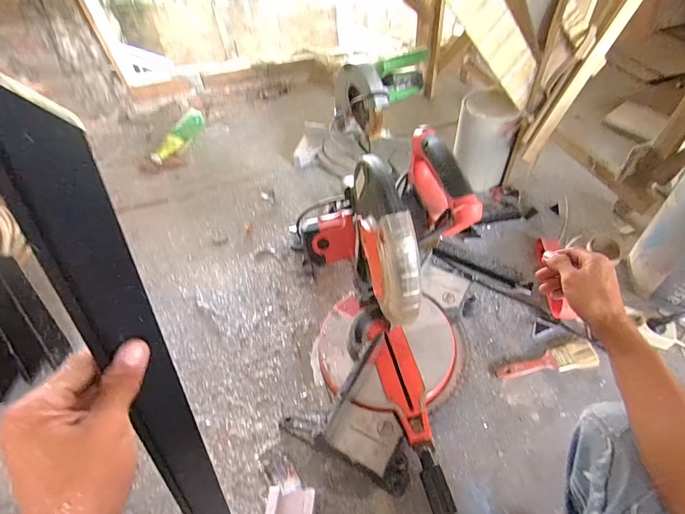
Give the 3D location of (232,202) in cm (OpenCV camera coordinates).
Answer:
(-29.9, -15.1, 111.9)

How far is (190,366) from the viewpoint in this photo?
2.715 feet

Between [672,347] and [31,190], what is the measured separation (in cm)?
102.6

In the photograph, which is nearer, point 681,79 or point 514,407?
point 514,407

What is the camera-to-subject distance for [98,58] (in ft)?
4.061

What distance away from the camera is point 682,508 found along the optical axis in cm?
30.9

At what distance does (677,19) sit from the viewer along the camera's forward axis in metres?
1.664

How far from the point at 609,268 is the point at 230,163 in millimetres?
1049

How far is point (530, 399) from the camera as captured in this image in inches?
28.54

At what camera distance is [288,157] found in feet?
3.970

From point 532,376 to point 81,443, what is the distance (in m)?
0.747

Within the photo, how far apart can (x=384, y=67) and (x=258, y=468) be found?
937mm

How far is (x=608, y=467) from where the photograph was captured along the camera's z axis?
375 millimetres

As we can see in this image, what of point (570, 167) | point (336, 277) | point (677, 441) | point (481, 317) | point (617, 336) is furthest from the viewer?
point (570, 167)

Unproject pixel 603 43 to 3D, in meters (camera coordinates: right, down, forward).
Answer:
(0.560, -0.457, 0.767)

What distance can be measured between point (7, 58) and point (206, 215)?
680 millimetres

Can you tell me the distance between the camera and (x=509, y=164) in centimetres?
102.2

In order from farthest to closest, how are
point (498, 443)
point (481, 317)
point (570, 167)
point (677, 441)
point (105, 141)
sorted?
1. point (105, 141)
2. point (570, 167)
3. point (481, 317)
4. point (498, 443)
5. point (677, 441)

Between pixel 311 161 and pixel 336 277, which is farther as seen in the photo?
pixel 311 161

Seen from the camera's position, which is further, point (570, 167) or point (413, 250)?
point (570, 167)

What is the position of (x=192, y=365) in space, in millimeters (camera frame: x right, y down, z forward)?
(-299, 222, 828)

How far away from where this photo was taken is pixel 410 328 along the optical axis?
0.761 meters

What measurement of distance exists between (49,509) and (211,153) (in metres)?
1.111
